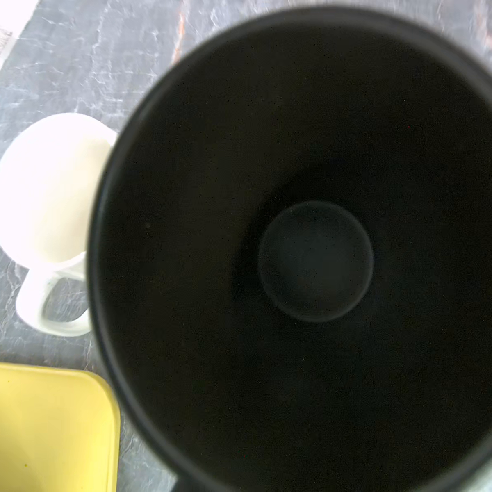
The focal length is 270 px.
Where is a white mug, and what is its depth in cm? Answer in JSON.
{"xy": [43, 188], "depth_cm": 16.4}
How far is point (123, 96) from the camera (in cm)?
25.2
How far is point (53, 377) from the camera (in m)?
0.219
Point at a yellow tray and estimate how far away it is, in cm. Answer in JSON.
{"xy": [37, 421], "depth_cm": 21.7}
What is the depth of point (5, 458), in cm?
21.7
